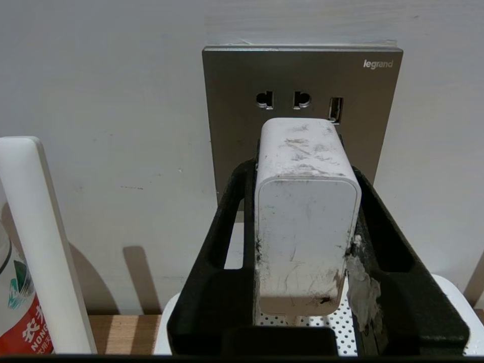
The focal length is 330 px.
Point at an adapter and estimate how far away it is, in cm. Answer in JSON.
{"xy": [307, 217], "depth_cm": 9.4}
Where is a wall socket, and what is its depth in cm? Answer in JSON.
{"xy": [299, 76], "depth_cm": 15.2}
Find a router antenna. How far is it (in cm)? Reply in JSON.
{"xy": [37, 242], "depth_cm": 11.5}
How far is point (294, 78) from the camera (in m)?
0.152
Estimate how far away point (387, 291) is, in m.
0.074
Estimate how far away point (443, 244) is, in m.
0.229
